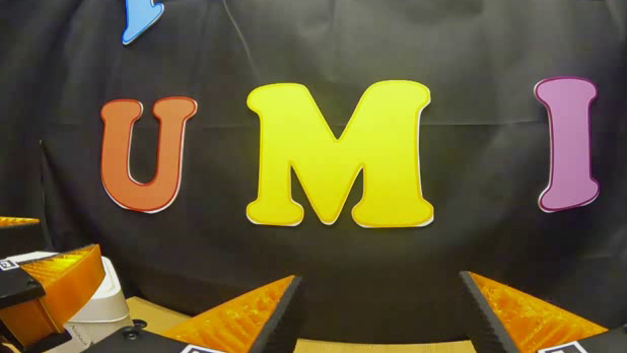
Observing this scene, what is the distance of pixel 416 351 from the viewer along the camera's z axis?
0.597 m

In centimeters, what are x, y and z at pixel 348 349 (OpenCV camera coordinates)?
(5.2, 43.9, 62.7)

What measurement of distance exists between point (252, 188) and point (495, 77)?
54.1 centimetres

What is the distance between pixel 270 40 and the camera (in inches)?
25.26

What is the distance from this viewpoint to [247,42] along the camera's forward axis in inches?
25.71

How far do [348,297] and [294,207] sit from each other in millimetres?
229

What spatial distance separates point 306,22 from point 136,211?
0.619 m

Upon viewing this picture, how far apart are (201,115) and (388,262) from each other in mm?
506

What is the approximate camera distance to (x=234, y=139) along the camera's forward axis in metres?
0.649

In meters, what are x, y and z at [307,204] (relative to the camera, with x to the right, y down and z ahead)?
(-0.012, 0.059, 0.607)

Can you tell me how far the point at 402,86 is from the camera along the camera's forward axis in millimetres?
570

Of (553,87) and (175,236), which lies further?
(175,236)

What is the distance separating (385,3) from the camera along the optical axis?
0.600 metres

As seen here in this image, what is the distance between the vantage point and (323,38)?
2.020 ft

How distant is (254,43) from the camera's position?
0.650 meters

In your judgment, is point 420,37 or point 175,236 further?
point 175,236

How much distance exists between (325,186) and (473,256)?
0.315 meters

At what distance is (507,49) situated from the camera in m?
0.534

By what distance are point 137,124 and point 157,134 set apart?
75 millimetres

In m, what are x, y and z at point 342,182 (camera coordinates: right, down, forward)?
(0.052, 0.012, 0.590)
